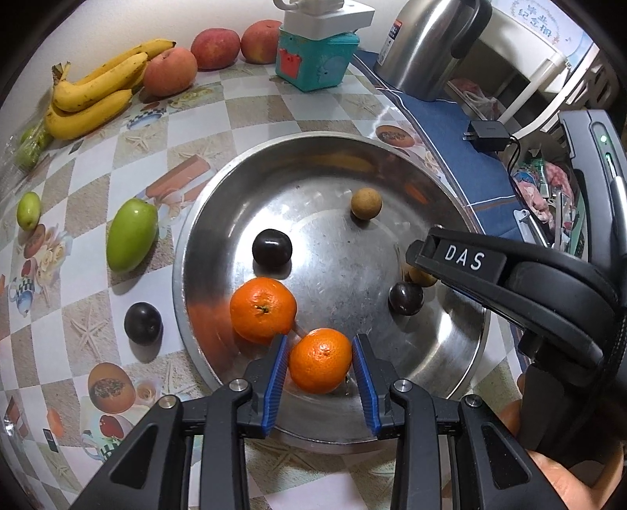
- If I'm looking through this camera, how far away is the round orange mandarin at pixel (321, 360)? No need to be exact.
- 11 cm
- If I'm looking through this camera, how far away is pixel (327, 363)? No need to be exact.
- 11 cm
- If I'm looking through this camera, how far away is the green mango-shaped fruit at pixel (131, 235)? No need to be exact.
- 12 cm
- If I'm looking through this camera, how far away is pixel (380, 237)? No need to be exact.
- 20 cm
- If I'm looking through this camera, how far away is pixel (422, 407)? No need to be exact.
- 6 cm
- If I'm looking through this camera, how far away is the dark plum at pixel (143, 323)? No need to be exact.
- 12 cm
